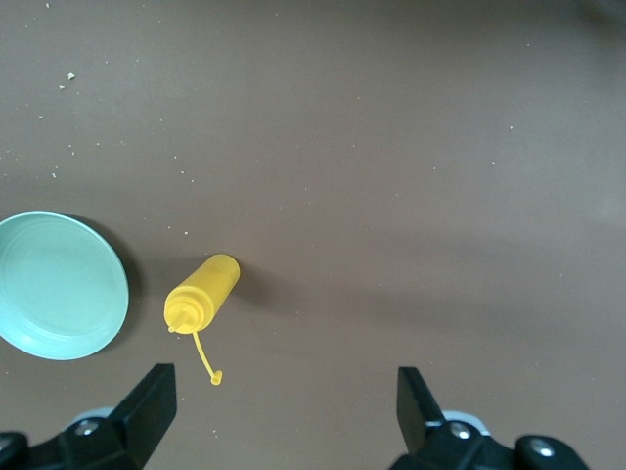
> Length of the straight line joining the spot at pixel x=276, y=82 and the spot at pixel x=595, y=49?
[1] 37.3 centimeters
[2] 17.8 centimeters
1
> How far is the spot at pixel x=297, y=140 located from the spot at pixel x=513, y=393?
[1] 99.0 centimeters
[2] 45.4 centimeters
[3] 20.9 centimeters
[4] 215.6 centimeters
2
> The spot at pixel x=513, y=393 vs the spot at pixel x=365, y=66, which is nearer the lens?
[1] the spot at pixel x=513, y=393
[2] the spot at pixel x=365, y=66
2
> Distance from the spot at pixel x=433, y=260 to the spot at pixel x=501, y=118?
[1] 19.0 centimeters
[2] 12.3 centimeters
1
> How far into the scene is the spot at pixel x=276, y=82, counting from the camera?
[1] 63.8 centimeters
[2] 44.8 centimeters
2
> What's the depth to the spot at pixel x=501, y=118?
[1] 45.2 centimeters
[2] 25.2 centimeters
1
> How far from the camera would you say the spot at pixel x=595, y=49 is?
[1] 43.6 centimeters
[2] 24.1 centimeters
1
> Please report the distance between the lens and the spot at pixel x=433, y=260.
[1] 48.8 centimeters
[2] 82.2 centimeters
1
